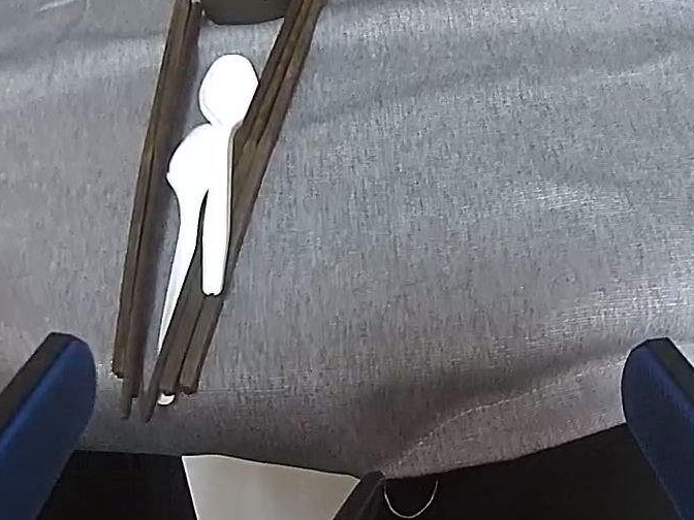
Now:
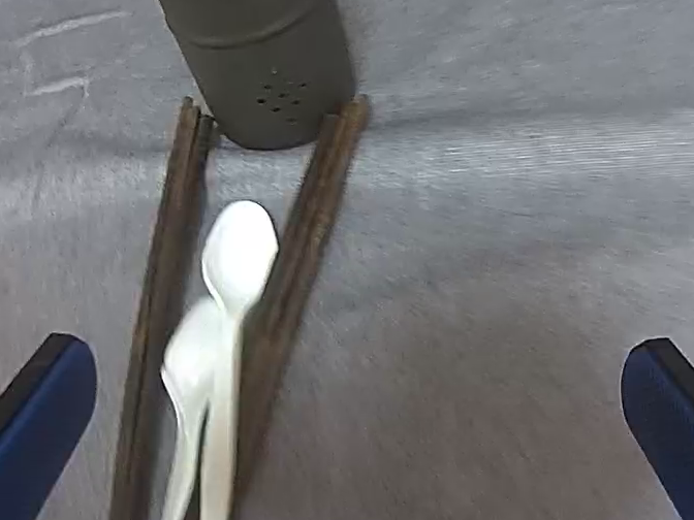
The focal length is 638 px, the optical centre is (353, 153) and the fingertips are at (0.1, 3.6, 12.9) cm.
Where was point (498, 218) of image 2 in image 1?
[430, 60]
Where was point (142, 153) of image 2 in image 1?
[142, 36]
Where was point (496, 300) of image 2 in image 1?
[431, 111]
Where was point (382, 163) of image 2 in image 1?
[339, 27]
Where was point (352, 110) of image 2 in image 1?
out of view
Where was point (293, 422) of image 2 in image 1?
[274, 202]
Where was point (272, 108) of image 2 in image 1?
out of view
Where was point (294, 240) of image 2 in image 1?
[272, 77]
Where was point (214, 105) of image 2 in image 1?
out of view
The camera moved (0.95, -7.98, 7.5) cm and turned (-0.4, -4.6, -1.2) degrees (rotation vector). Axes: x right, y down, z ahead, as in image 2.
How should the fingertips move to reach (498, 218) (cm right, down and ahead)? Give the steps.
In image 1: (430, 60)
Lens distortion: small
Without the rotation = (430, 60) rotated by (0.4, 4.6, 1.2) degrees = (485, 56)
Disparity in y = 56 - 218 = -162 px
Pixels from centre = 56 - 153 = -97 px
Depth = (focal length * move down - pixels from centre * move ahead) / disparity = (638 * (-7.98) - (-97) * 7.5) / (-162) = (-5091.24 - (-727.5)) / (-162) = -4363.74 / (-162) = 26.9 cm
Right of the camera: about 6.3 cm
Down from the camera: about 2.8 cm
From the fingertips = (right, down, depth) - fingertips = (6.3, 2.8, 26.9) - (0.1, 3.6, 12.9) = (6.2, -0.8, 14.0) cm
Between the fingers? no
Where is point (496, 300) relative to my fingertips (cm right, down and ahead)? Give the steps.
In image 1: (431, 111)
Lens distortion: small
Without the rotation = (431, 111) rotated by (0.4, 4.6, 1.2) degrees = (485, 108)
Disparity in y = 108 - 300 = -192 px
Pixels from centre = 108 - 153 = -45 px
Depth = (focal length * move down - pixels from centre * move ahead) / disparity = (638 * (-7.98) - (-45) * 7.5) / (-192) = (-5091.24 - (-337.5)) / (-192) = -4753.74 / (-192) = 24.8 cm
Right of the camera: about 5.7 cm
Down from the camera: about 5.9 cm
From the fingertips = (right, down, depth) - fingertips = (5.7, 5.9, 24.8) - (0.1, 3.6, 12.9) = (5.6, 2.3, 11.9) cm
Between the fingers? no
